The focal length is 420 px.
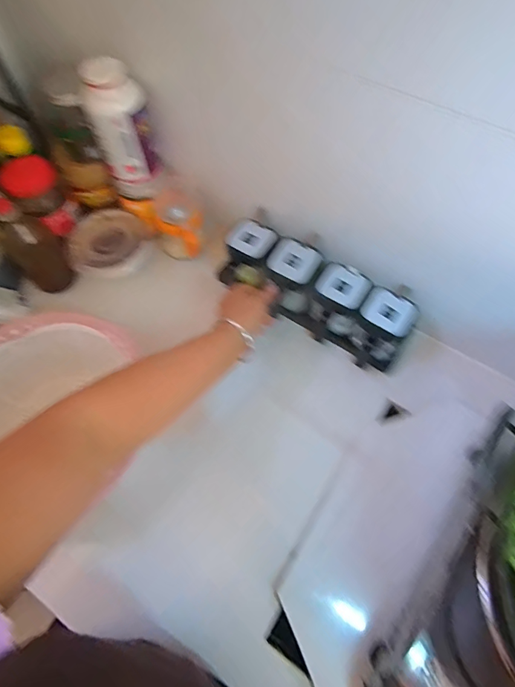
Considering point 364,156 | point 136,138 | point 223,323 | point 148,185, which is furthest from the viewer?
point 364,156

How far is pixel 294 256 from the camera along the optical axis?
64.2cm

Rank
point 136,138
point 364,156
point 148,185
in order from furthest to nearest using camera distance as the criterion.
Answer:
point 364,156 → point 148,185 → point 136,138

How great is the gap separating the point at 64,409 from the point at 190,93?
50.1cm

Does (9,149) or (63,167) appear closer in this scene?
(9,149)

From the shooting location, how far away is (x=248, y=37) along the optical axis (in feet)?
1.964

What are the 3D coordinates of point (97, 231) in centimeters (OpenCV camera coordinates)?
(-27.3, -19.2, 71.4)

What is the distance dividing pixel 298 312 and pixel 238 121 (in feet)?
1.105

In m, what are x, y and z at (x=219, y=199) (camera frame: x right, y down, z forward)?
(-0.070, -0.264, 0.754)

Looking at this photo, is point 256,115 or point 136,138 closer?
point 136,138

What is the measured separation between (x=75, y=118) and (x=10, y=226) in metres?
0.197

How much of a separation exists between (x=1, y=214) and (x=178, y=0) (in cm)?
38.1

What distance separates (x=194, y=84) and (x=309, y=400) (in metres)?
0.517

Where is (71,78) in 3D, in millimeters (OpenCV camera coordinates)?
(-363, -517, 791)

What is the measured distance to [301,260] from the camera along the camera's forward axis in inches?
25.23

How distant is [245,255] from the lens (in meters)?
0.667

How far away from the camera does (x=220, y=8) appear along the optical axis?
0.550 m

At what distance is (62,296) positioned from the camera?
0.722 meters

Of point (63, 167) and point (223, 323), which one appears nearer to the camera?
point (223, 323)

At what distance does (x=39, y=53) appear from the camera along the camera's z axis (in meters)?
0.746

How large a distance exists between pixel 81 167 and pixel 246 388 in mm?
482

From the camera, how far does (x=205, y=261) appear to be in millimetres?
746

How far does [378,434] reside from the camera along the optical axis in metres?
0.618
